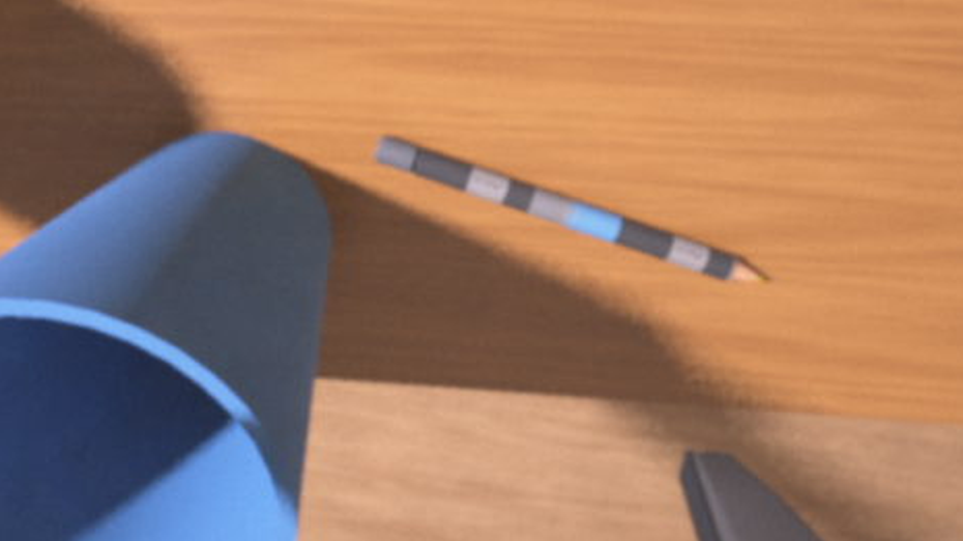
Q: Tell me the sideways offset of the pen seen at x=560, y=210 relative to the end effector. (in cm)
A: About 4.9 centimeters right, I think.
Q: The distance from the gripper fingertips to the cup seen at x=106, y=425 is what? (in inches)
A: Looks like 4.8 inches.
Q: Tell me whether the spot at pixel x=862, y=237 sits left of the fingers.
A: No.
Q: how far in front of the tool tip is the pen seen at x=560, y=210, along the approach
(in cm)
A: 12.0 centimeters along the approach axis.
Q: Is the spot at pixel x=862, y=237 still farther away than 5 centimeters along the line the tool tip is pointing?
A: Yes.
